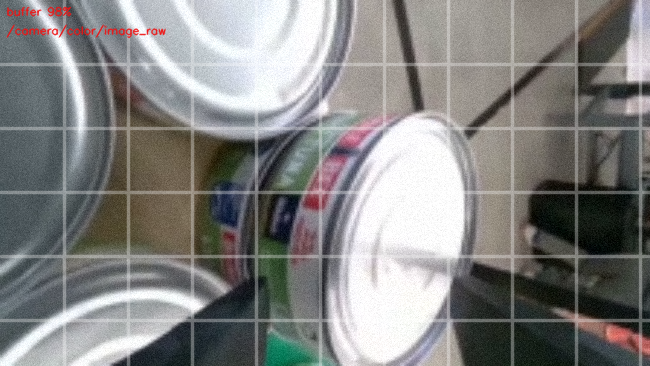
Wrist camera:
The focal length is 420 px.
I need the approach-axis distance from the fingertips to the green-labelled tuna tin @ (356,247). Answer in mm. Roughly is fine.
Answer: 6mm
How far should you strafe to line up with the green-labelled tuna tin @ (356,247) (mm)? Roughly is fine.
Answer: left by 2mm
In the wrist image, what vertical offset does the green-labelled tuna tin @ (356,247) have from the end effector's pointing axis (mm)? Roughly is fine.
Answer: up by 10mm
